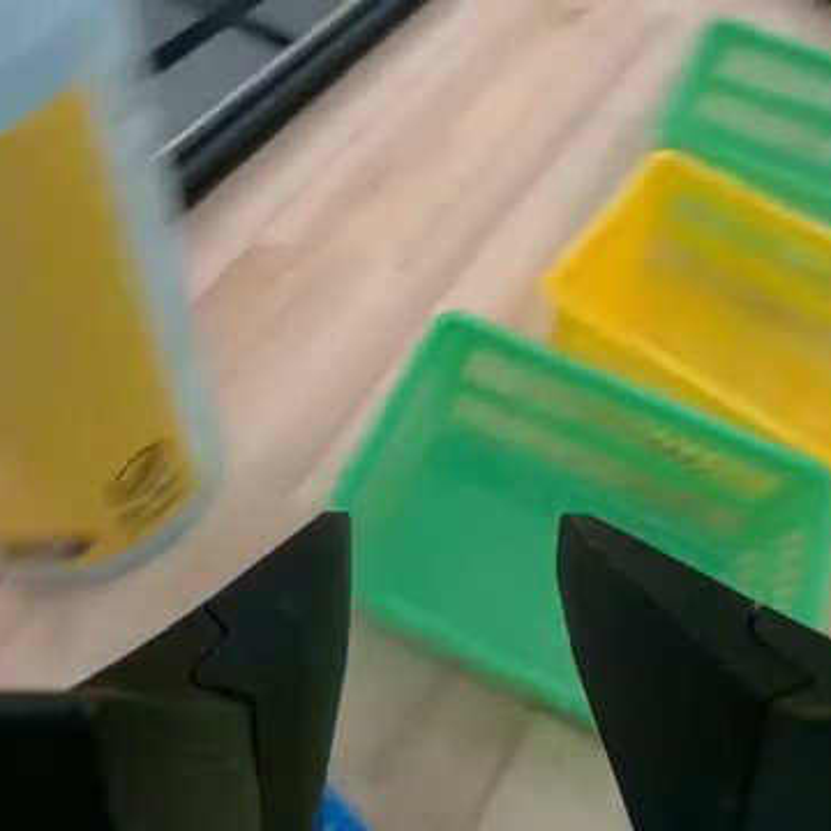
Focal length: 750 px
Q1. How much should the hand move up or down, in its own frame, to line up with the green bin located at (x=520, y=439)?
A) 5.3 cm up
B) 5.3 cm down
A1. B

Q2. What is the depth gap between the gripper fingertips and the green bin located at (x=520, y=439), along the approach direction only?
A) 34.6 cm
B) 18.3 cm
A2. B

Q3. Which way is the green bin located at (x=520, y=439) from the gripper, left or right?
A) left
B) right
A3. B

